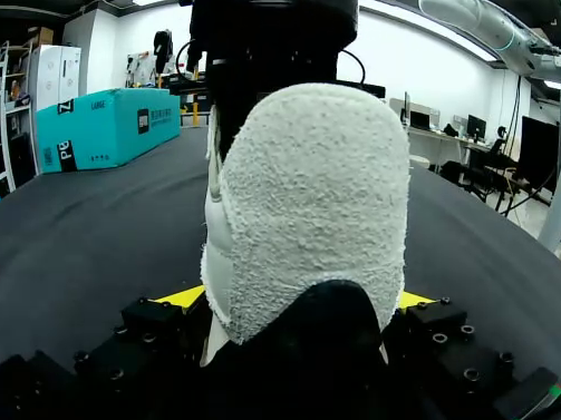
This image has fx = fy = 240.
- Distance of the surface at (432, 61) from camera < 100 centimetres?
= no
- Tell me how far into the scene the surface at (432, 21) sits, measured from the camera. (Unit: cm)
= 204.5
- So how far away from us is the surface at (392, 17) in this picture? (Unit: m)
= 2.271
